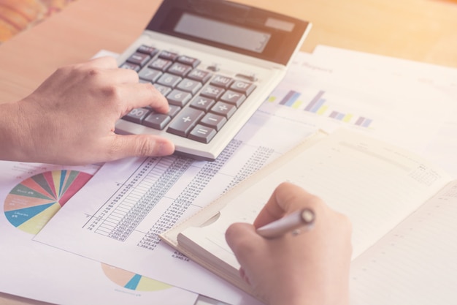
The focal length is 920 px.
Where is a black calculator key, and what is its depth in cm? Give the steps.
Pixel: (185, 121)
Endpoints: (169, 132), (201, 110)
Size in the image = √((201 - 169)² + (132 - 110)²) = 39 px
Physical size ≈ 3.0 cm
Depth = focal length × physical size / size in the image = 920 × 3.0 / 39 = 70.8 cm
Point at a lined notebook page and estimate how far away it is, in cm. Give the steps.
Pixel: (339, 185)
Endpoints: (182, 233), (442, 172)
Size in the image = √((442 - 182)² + (233 - 172)²) = 267 px
Physical size ≈ 19.4 cm
Depth = focal length × physical size / size in the image = 920 × 19.4 / 267 = 66.8 cm
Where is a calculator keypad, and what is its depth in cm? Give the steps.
Pixel: (186, 94)
Endpoints: (120, 66), (233, 113)
Size in the image = √((233 - 120)² + (113 - 66)²) = 122 px
Physical size ≈ 9.9 cm
Depth = focal length × physical size / size in the image = 920 × 9.9 / 122 = 74.7 cm
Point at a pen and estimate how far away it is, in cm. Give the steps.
Pixel: (287, 224)
Endpoints: (258, 233), (315, 215)
Size in the image = √((315 - 258)² + (233 - 215)²) = 60 px
Physical size ≈ 3.5 cm
Depth = focal length × physical size / size in the image = 920 × 3.5 / 60 = 53.7 cm
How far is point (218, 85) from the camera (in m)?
0.752
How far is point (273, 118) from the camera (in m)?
0.762
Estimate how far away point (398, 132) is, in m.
0.739
